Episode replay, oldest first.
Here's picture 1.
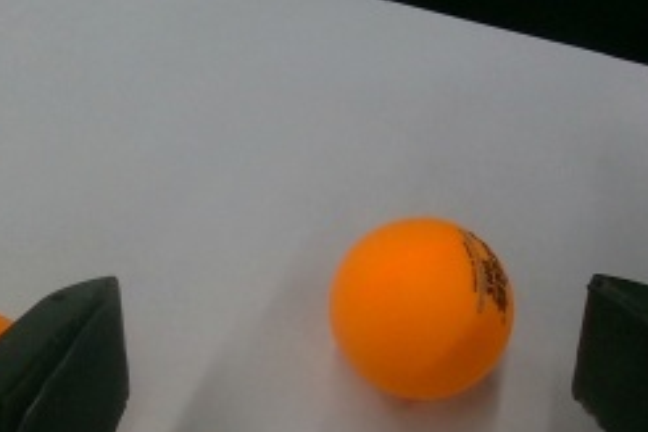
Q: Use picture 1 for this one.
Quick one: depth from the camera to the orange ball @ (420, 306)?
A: 0.110 metres.
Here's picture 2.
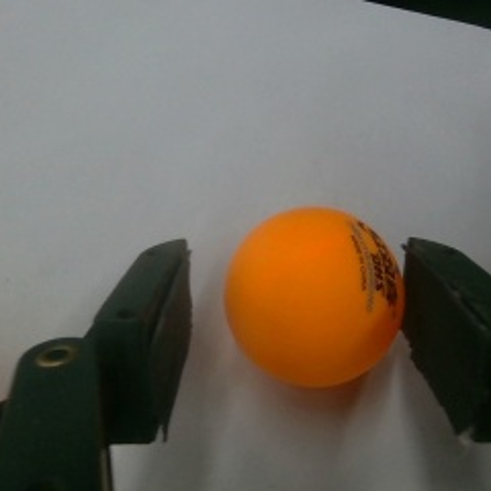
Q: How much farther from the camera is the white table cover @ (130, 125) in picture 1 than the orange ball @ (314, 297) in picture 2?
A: 0.125 metres.
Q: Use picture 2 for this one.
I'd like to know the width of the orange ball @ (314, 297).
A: 0.033 metres.
